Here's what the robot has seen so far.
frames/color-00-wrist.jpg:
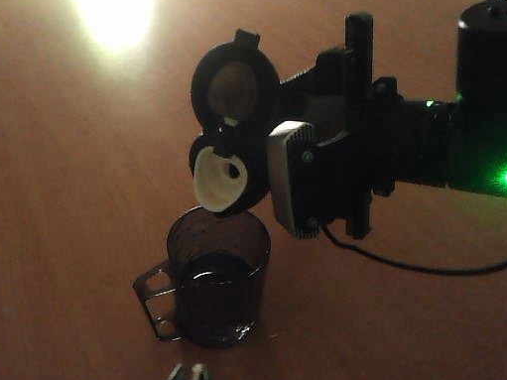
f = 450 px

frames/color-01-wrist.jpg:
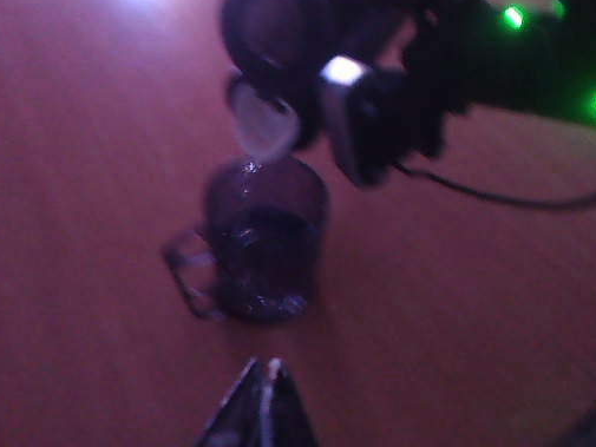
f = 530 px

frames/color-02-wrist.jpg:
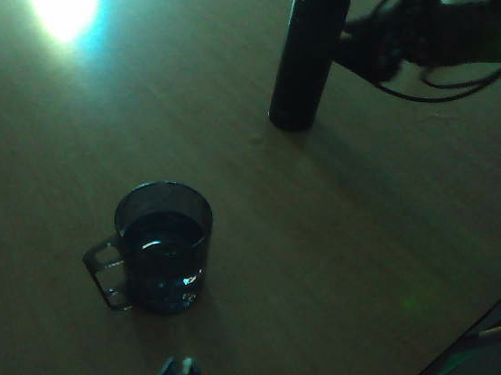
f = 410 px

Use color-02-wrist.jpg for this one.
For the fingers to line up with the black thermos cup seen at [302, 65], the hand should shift 103 millimeters right.
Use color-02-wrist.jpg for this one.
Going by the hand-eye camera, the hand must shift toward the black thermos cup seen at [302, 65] up.
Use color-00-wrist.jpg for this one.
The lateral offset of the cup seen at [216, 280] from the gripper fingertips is 4 millimeters right.
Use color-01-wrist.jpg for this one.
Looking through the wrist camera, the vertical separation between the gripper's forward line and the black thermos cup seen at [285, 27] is 116 millimeters up.
